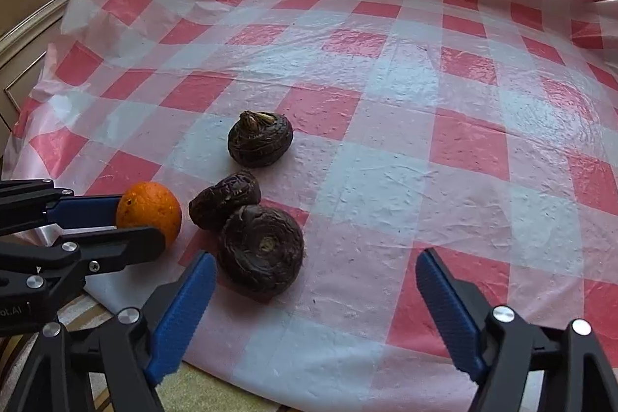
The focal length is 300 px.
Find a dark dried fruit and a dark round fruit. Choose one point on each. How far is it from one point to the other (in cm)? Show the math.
Dark dried fruit: at (262, 243), depth ≈ 12.9 cm
Dark round fruit: at (218, 201), depth ≈ 13.5 cm
Gap in the image plane ≈ 2.8 cm
Depth gap = 13.5 - 12.9 = 0.6 cm
Total distance = √(gap in the image plane² + depth gap²) = √(2.8² + 0.6²) = 2.9 cm
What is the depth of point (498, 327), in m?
0.06
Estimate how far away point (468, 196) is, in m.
0.16
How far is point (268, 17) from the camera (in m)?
0.34
